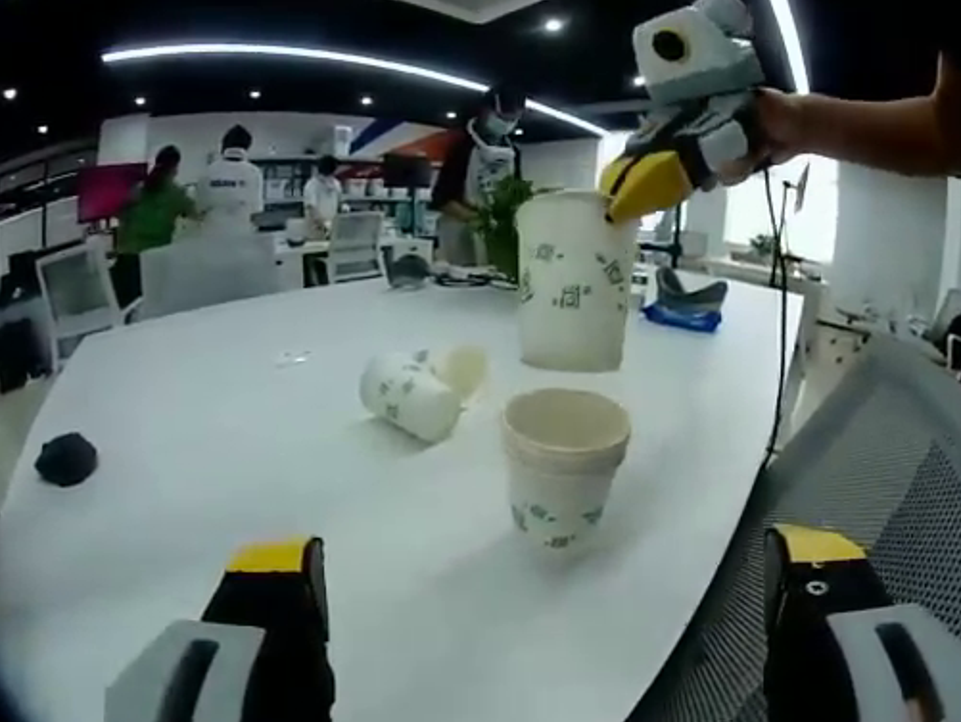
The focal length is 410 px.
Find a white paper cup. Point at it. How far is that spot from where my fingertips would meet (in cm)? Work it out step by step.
Where the fingertips would meet: pixel (534, 505), depth ≈ 12.4 cm
White paper cup: pixel (564, 436), depth ≈ 24.4 cm
Forward = object depth − fingertip depth = 24.4 − 12.4 = 12.0 cm
Right of the fingertips ≈ 1.6 cm
Down from the fingertips ≈ 0.3 cm
Distance = √(forward² + right² + down²) = √(12.0² + 1.6² + 0.3²) = 12.1 cm
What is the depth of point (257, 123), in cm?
357.9
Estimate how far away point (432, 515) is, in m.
0.269
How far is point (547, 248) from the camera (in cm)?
19.6
